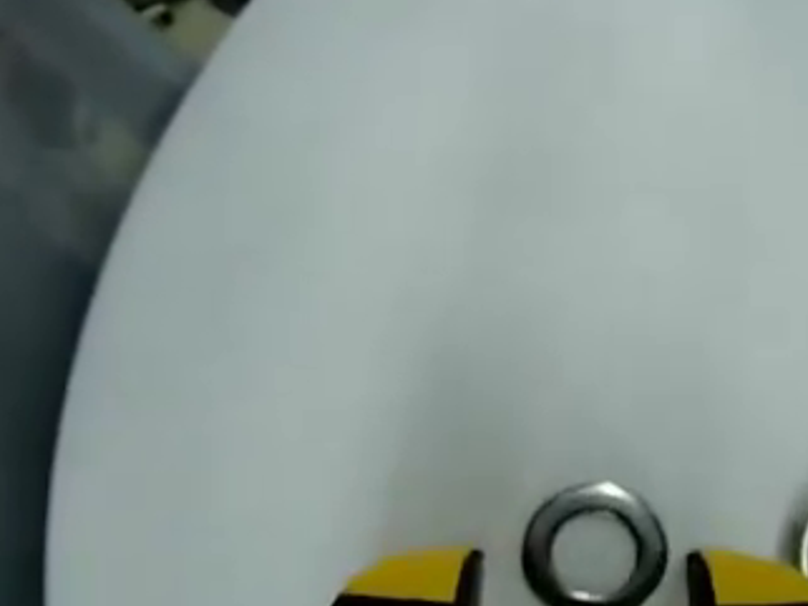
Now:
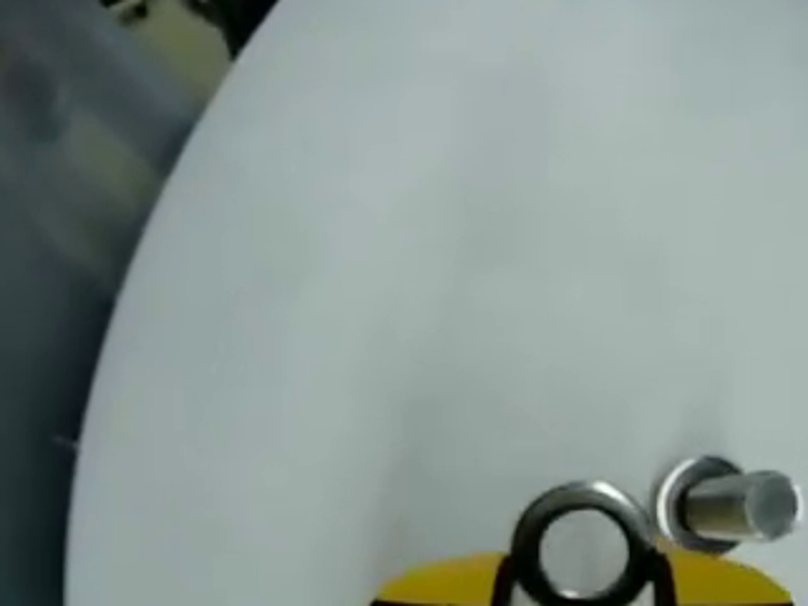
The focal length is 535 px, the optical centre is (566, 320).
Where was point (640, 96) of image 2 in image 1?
[716, 26]
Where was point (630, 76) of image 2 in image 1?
[701, 5]
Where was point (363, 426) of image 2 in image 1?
[377, 440]
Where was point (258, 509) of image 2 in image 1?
[246, 545]
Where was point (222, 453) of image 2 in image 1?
[204, 473]
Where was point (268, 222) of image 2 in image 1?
[263, 186]
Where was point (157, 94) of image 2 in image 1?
[147, 56]
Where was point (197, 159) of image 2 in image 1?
[189, 123]
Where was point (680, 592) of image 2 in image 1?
on the gripper
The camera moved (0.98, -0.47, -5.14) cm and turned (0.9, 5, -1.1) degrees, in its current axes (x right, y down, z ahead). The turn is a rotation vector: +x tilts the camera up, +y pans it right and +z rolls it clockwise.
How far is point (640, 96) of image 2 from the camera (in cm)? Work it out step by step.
In image 1: (716, 26)
Lens distortion: too large to triangulate
Depth: about 24.5 cm
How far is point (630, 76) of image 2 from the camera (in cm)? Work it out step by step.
In image 1: (701, 5)
Lens distortion: too large to triangulate
Depth: about 25.0 cm
